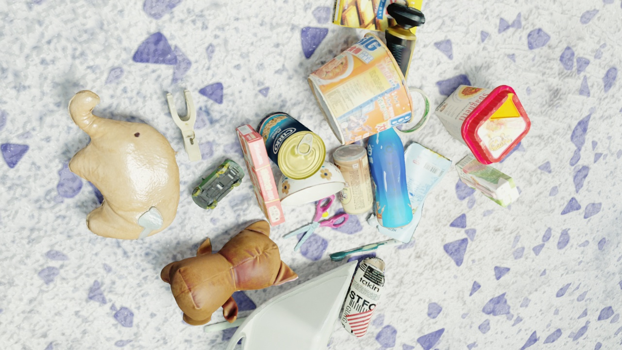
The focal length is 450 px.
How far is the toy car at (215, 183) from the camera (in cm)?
70.6
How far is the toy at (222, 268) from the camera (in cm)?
73.6
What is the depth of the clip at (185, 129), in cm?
65.1
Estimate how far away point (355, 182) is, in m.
0.758
